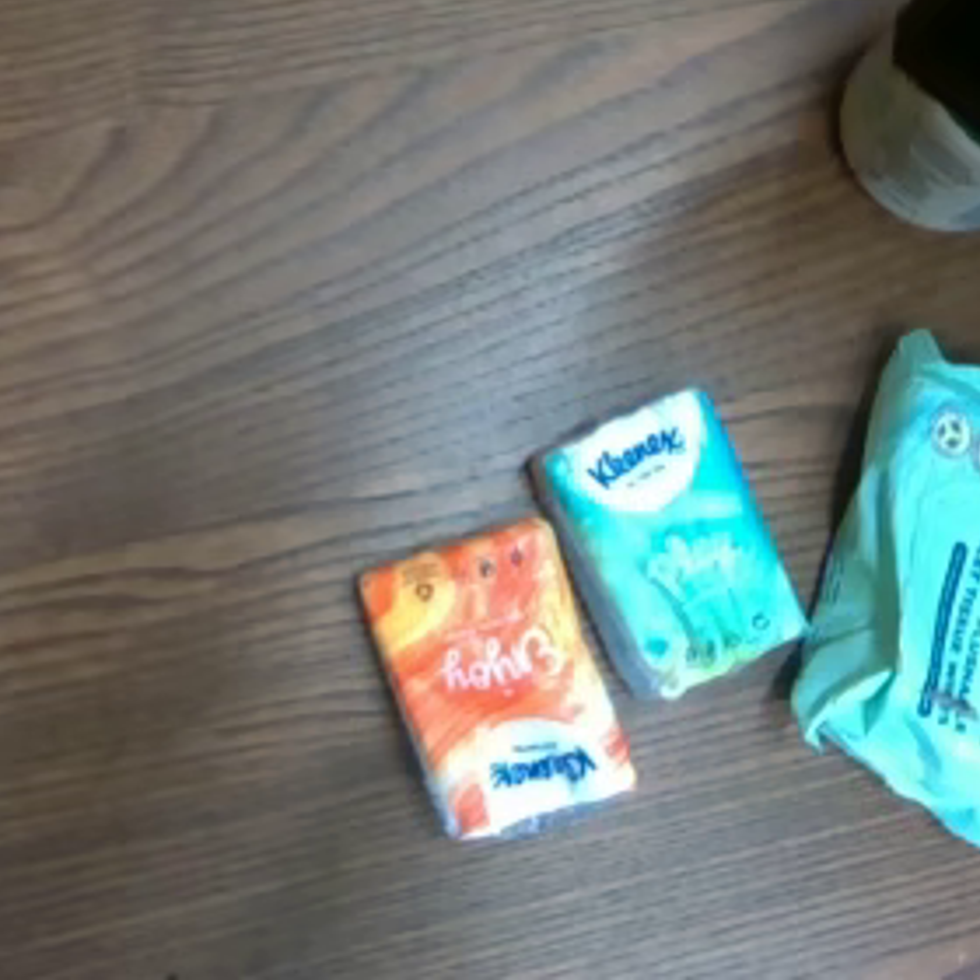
If this photo were mirrored left-to-right, would the teal wipes pack at 964,558 appear on the right or left of the orange tissue pack at 474,614?
left
Does moving the orange tissue pack at 474,614 rightward, as the camera sees it, eat into the gap between it and the teal wipes pack at 964,558?
yes
